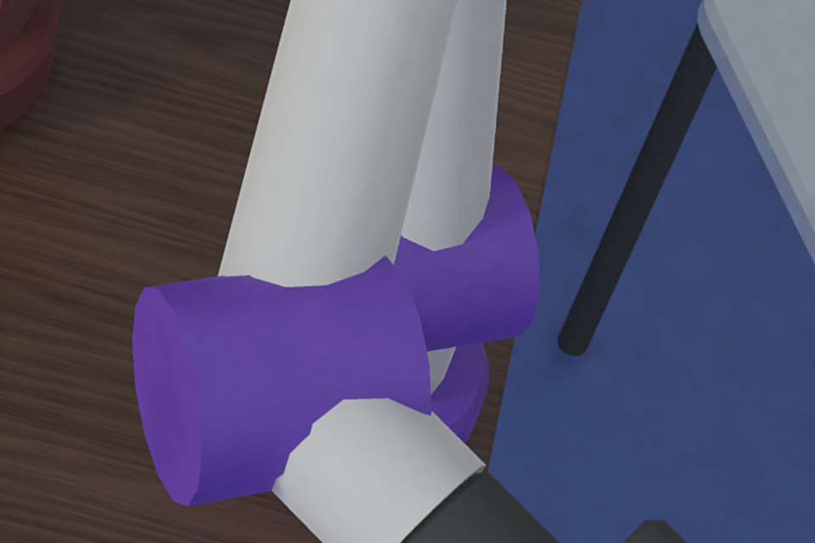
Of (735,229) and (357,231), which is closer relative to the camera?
(357,231)

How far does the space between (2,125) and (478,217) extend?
265 mm

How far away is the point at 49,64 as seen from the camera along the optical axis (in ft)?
4.16

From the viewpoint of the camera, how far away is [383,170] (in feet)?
3.01

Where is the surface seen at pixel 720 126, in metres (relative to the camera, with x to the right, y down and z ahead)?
(0.300, -0.139, 2.606)

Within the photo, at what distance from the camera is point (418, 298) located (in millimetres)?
1096

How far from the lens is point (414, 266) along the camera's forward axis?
1.09 meters

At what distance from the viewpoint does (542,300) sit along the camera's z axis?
7.988ft

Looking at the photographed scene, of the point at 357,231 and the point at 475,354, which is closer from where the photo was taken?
the point at 357,231

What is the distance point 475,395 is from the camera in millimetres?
1182

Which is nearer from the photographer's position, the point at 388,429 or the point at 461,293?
the point at 388,429

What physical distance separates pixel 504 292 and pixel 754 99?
0.93 meters

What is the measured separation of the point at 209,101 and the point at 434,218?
0.24 meters

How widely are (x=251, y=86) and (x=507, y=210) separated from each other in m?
0.23

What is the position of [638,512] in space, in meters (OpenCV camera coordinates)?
(0.198, 0.206, 2.321)

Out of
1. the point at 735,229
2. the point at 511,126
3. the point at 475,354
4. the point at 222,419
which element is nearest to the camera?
the point at 222,419

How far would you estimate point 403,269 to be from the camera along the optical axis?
109.1cm

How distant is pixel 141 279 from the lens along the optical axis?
122.5 cm

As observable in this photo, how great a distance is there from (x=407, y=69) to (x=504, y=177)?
203 mm

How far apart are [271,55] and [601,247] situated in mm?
1005

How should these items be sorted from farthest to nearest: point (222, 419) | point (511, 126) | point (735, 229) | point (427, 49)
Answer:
point (735, 229)
point (511, 126)
point (427, 49)
point (222, 419)

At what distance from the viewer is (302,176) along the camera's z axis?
2.983 feet

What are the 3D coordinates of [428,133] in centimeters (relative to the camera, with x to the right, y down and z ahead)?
(0.8, -5.4, 107.0)
